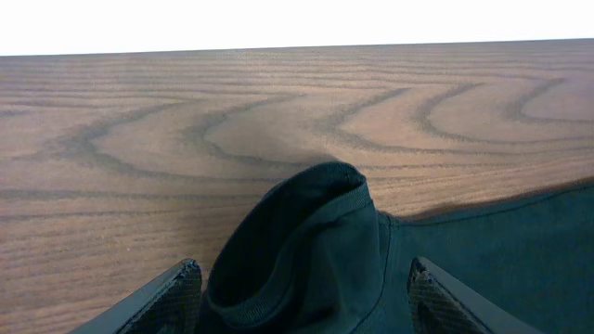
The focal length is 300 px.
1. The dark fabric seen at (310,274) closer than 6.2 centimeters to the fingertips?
Nope
